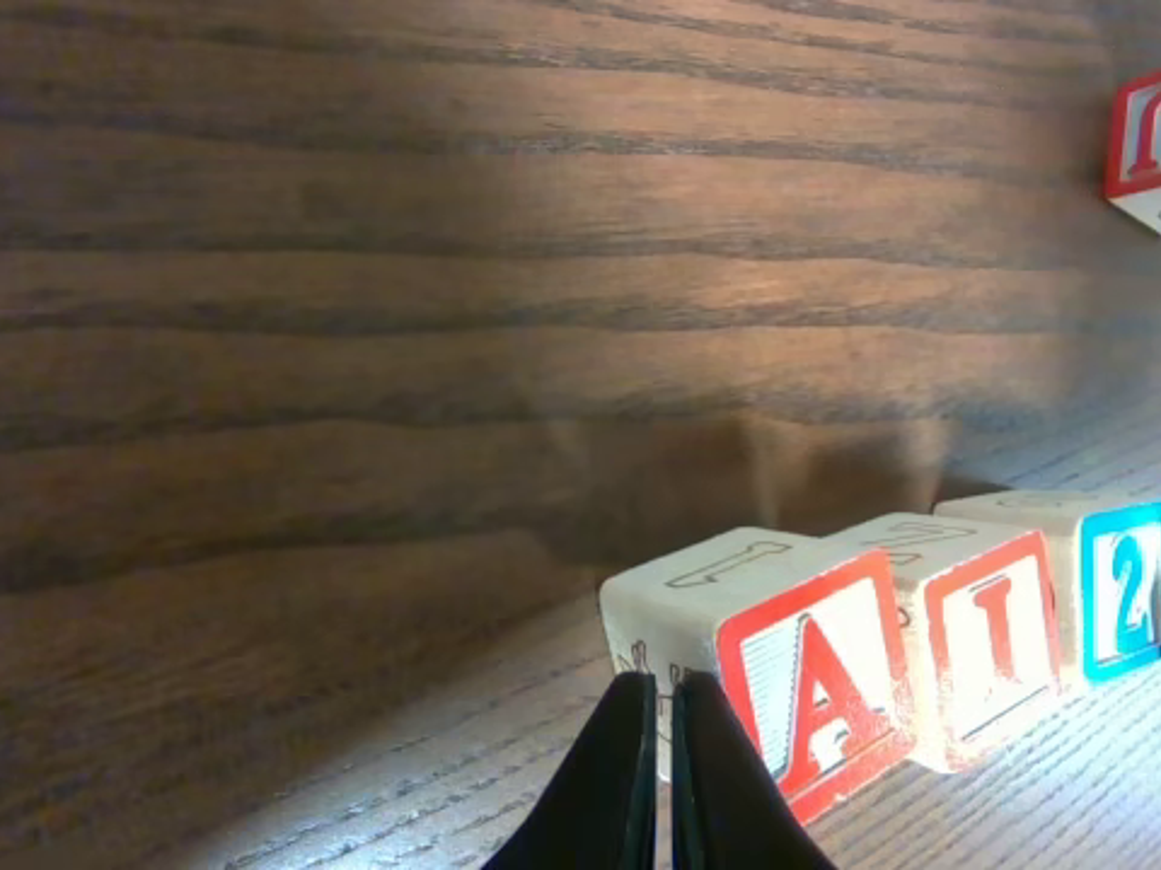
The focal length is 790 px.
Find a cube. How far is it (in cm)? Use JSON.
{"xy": [763, 607], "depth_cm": 9.2}
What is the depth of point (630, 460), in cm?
11.9
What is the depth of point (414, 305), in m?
0.103
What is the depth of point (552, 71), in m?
0.113
